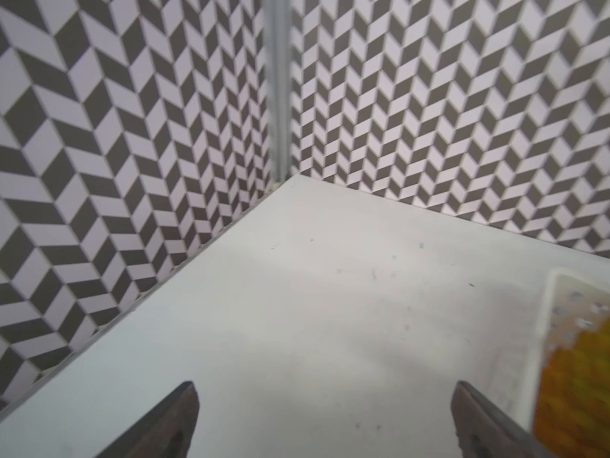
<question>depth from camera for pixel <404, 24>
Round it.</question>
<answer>14 inches</answer>
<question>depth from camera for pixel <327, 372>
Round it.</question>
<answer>8 inches</answer>
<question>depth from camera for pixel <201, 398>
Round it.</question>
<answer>8 inches</answer>
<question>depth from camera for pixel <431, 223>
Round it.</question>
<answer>17 inches</answer>
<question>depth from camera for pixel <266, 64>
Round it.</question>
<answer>18 inches</answer>
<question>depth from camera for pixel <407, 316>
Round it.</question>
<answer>11 inches</answer>
